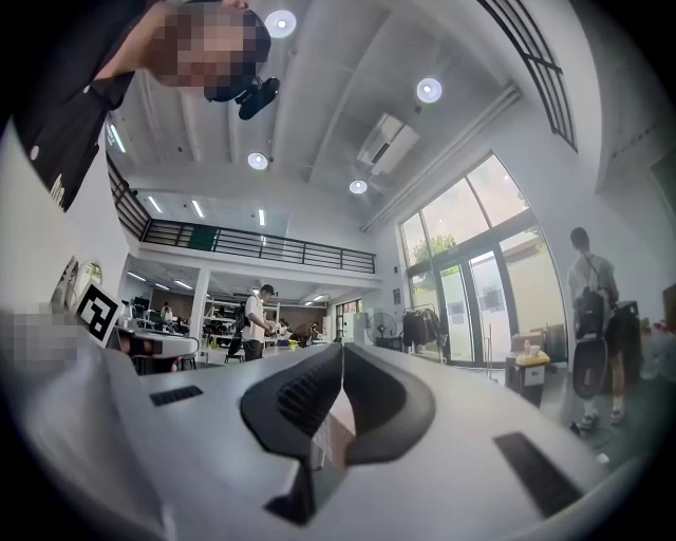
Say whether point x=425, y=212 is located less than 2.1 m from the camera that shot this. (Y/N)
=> N
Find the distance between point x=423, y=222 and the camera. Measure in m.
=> 4.353 m
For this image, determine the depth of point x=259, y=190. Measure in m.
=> 5.070 m
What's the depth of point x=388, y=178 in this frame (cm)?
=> 489.4 cm
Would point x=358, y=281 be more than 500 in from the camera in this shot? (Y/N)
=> N
